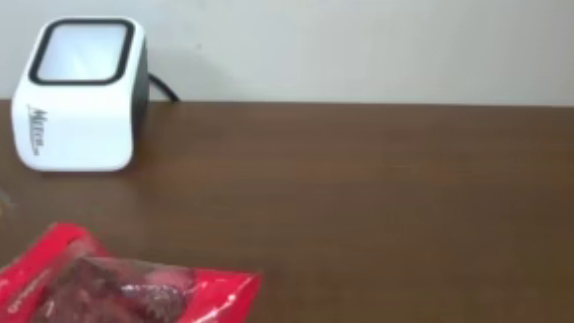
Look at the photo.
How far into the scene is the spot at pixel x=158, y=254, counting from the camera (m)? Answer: 0.411 metres
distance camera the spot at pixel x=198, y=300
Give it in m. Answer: 0.308 metres
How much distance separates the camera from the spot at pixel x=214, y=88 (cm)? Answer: 62.4 centimetres
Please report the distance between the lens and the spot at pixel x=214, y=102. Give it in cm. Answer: 63.1 centimetres
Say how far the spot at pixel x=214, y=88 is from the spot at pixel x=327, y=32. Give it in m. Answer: 0.121 metres
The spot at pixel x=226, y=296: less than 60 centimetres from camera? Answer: Yes
